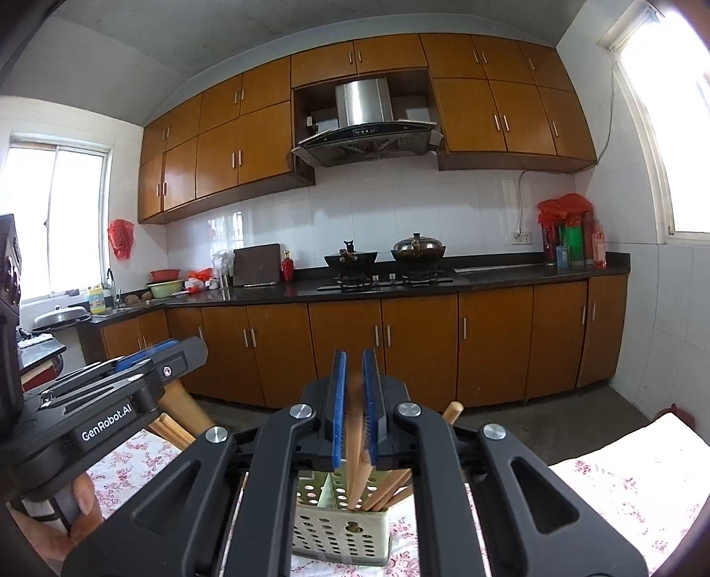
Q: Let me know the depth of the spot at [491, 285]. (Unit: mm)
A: Somewhere near 1195 mm.
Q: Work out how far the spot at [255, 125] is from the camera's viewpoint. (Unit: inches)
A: Looks like 59.1 in.
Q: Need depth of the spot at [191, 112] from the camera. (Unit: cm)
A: It's roughly 158.2 cm from the lens.
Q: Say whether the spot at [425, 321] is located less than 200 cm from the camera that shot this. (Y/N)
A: Y
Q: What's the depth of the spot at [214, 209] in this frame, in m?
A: 2.049 m from the camera.
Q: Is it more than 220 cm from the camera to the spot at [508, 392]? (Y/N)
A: N
